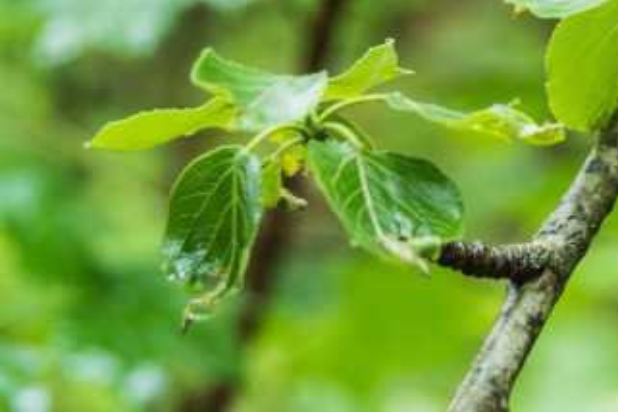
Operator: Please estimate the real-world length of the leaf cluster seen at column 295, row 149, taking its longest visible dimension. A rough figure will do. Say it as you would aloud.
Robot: nine centimetres
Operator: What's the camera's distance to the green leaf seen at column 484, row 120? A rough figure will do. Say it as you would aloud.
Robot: thirty-four centimetres
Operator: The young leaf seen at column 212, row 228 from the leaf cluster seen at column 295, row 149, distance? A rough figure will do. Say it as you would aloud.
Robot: three centimetres
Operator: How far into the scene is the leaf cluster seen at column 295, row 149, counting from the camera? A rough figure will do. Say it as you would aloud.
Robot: thirty-seven centimetres
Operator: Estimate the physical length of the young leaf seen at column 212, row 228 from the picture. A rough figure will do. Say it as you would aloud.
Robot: four centimetres
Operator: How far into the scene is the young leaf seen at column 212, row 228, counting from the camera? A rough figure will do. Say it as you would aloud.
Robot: thirty-five centimetres
